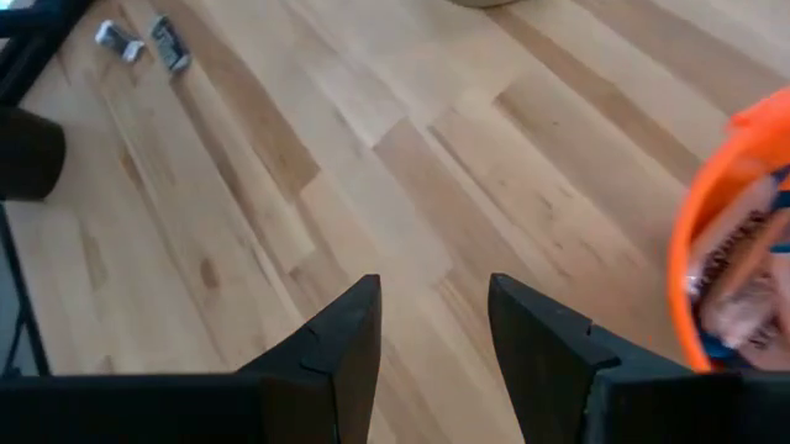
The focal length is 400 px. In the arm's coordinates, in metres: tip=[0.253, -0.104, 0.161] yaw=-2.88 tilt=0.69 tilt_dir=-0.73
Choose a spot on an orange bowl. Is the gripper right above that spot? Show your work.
Orange bowl: at (760, 136)
Where the gripper would land: (528, 300)
Error right in the image ≈ 0.095 m
Error up in the image ≈ 0.052 m
Image right, in the arm's axes = (cos(yaw), sin(yaw)) = (cos(-2.88), sin(-2.88)) = (-0.966, -0.259)
Image up, in the arm's axes = (-sin(yaw), cos(yaw)) = (0.259, -0.966)
Move = error right × image right + error up × image up = 0.095 × (-0.966, -0.259) + 0.052 × (0.259, -0.966) = (-0.078, -0.075) m
New position = tip + move = (0.253, -0.104) + (-0.078, -0.075) = (0.175, -0.179) m
Length of the move = √((-0.078)² + (-0.075)²) = 0.108 m
Lined up (within 0.02 m)? 0.108 ≥ 0.02, so no
